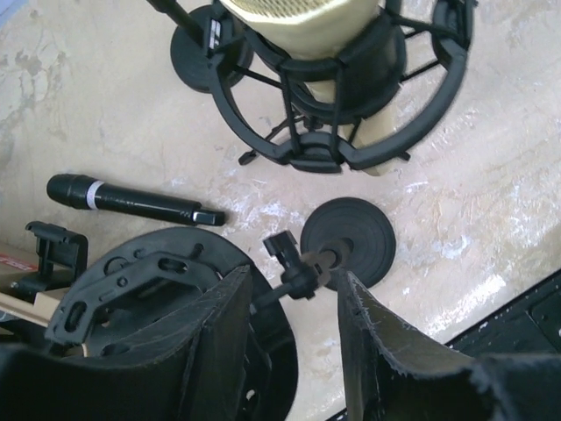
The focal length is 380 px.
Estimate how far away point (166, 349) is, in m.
0.07
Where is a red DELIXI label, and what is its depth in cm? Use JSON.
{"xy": [1, 258], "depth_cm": 45.7}
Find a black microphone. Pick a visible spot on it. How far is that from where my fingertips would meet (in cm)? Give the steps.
Where the fingertips would meet: pixel (294, 275), depth ≈ 14.8 cm
Black microphone: pixel (75, 190), depth ≈ 46.6 cm
Forward = object depth − fingertip depth = 46.6 − 14.8 = 31.8 cm
Right of the fingertips ≈ -29.1 cm
Down from the fingertips ≈ -5.3 cm
Straight-line distance = √(forward² + right² + down²) = √(31.8² + (-29.1)² + (-5.3)²) = 43.4 cm
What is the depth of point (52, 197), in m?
0.48
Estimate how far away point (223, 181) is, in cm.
47.4
